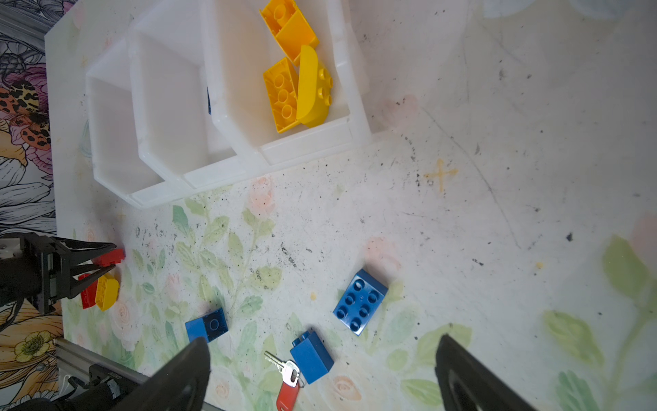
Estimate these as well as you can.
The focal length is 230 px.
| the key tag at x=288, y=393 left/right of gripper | left |
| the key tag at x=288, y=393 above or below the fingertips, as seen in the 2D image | below |
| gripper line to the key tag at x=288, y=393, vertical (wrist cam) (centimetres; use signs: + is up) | -21.1 |
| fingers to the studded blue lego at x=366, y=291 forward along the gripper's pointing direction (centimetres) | 9.9 |
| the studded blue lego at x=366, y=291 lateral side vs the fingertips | right |
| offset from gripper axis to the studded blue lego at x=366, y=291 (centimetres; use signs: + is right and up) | [3.9, -6.7] |
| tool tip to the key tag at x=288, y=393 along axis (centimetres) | 9.3 |
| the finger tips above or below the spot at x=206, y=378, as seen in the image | above |
